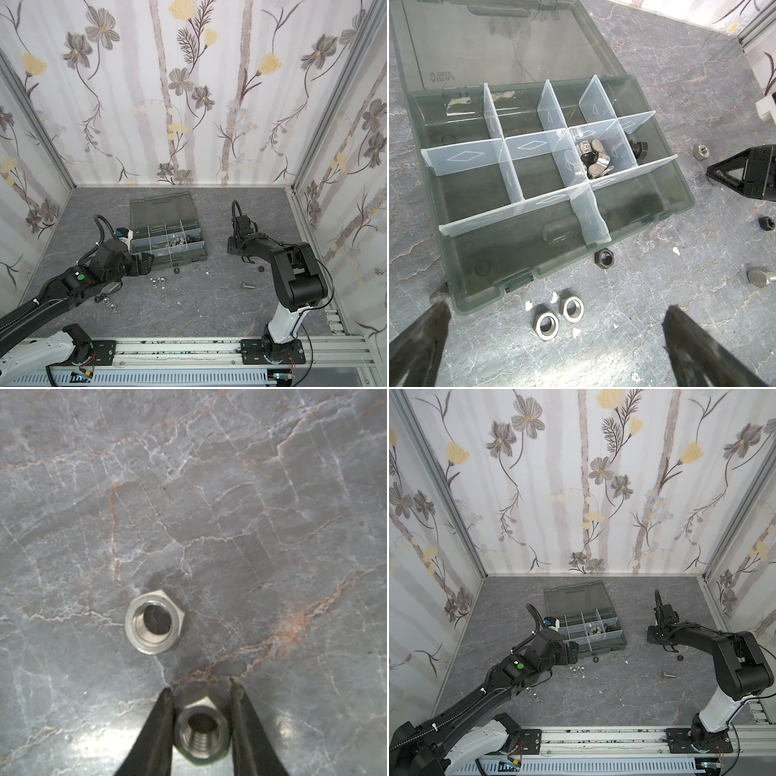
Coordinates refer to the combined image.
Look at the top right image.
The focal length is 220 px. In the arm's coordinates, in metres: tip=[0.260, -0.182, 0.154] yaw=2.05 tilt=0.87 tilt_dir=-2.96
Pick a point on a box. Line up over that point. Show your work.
Box: at (675, 187)
Spot straight below the gripper: (506, 292)
Offset right in the image ~ 0.217 m
Offset up in the image ~ 0.123 m
Image right, in the arm's axes = (cos(yaw), sin(yaw)) = (cos(2.05), sin(2.05)) = (-0.461, 0.887)
Image up, in the arm's axes = (-sin(yaw), cos(yaw)) = (-0.887, -0.461)
Move = offset right * image right + offset up * image up = 0.217 * (-0.461, 0.887) + 0.123 * (-0.887, -0.461) = (-0.209, 0.136) m
Target = tip + move = (0.260, -0.182) + (-0.209, 0.136) = (0.051, -0.046) m
Distance to move = sqrt((-0.209)**2 + 0.136**2) = 0.249 m
Lined up already (within 0.02 m)? 0.249 >= 0.02, so no
